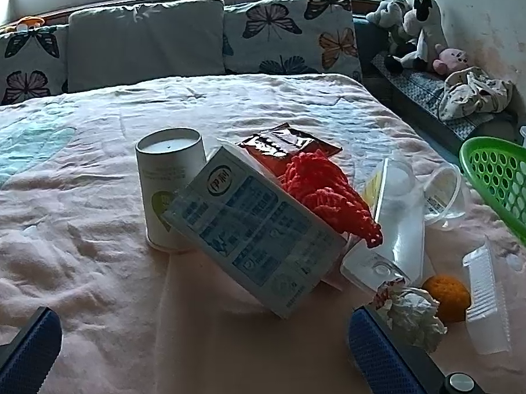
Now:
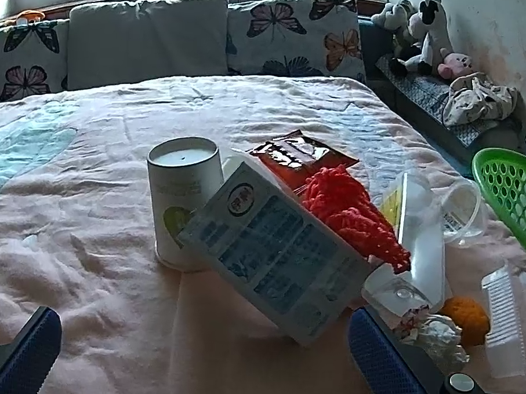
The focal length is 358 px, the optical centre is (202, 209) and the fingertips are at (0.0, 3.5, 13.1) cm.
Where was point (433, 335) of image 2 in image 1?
[408, 306]
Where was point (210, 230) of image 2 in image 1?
[191, 209]
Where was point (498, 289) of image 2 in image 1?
[479, 266]
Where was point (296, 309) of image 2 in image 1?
[272, 280]
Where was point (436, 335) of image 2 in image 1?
[411, 305]
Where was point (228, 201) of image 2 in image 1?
[208, 182]
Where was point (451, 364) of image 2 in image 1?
[428, 336]
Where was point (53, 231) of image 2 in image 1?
[51, 221]
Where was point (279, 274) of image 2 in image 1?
[256, 248]
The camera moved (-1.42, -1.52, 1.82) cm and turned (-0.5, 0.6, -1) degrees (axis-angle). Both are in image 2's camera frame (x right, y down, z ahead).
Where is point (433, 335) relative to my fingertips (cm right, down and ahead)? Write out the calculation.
Match in image 1: (408, 306)
Lens distortion: too large to triangulate
Estimated depth ~ 16.6 cm
Right of the camera ~ 13.4 cm
Down from the camera ~ 7.3 cm
From the fingertips = (right, down, depth) - fingertips = (13.4, 7.3, 16.6) - (0.0, 3.5, 13.1) = (13.4, 3.8, 3.5) cm
Is that point where the fingertips would close? no
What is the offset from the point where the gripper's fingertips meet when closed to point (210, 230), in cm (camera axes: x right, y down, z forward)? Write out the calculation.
Match in image 1: (191, 209)
Lens distortion: small
Without the rotation = (191, 209) rotated by (0.5, -0.6, 1) degrees = (187, 206)
Parallax in y = 206 - 230 = -24 px
Pixels from centre = 206 - 209 = -3 px
Depth = (focal length * move down - pixels from centre * move ahead) / parallax = (358 * (-1.52) - (-3) * 1.82) / (-24) = (-544.16 - (-5.46)) / (-24) = -538.7 / (-24) = 22.4 cm
Right of the camera = (x - centre x) * depth / focal length = (210 - 202) * 22.4 / 358 = 0.5 cm
Down from the camera = (y - centre y) * depth / focal length = (230 - 209) * 22.4 / 358 = 1.3 cm
From the fingertips = (right, down, depth) - fingertips = (0.5, 1.3, 22.4) - (0.0, 3.5, 13.1) = (0.5, -2.2, 9.3) cm
Is that point where the fingertips would close? no
